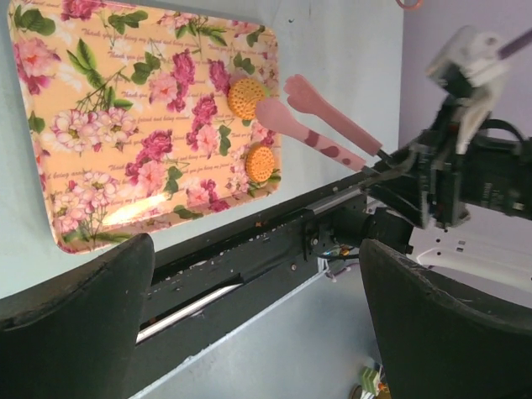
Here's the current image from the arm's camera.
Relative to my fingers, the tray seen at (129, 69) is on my left.
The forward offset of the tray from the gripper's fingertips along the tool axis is 23.0 centimeters.
